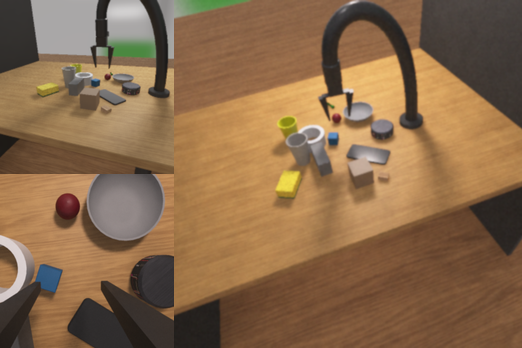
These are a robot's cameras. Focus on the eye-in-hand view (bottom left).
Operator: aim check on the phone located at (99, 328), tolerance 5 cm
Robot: no
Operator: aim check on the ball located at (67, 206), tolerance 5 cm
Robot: no
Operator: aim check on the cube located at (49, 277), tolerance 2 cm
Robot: no
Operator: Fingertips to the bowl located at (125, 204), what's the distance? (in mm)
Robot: 184 mm
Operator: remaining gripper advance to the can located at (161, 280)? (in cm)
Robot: 6.5 cm
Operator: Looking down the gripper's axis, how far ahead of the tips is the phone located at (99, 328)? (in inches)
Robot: 3.1 in
